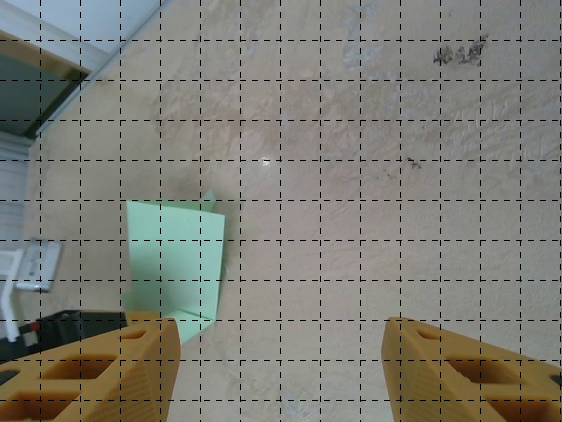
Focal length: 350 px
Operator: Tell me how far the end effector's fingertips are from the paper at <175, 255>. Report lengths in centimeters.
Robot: about 24.5 cm
